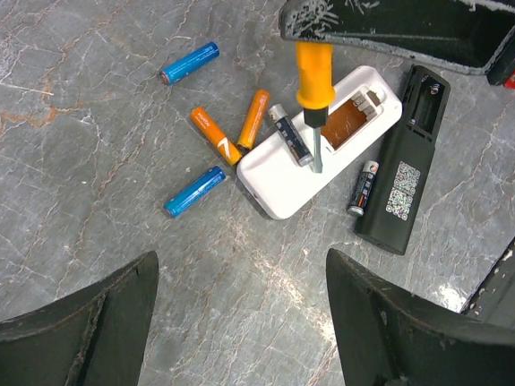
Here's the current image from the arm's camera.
Are the gripper fingertips closer than 10cm to the dark battery at (364, 181)? True or false?
false
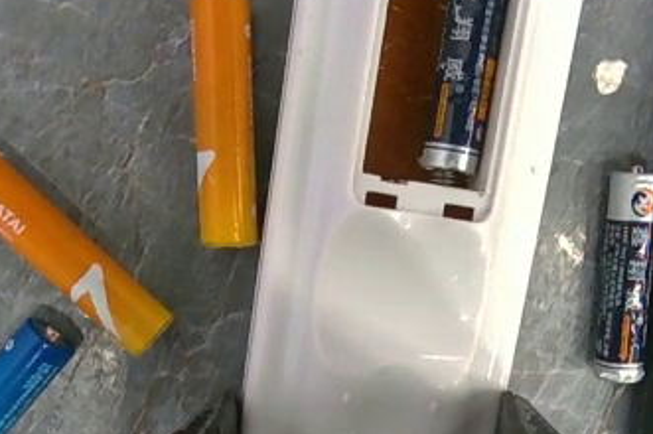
Are the gripper fingertips closer than 8cm to the dark battery at (624, 277)? True or false?
true
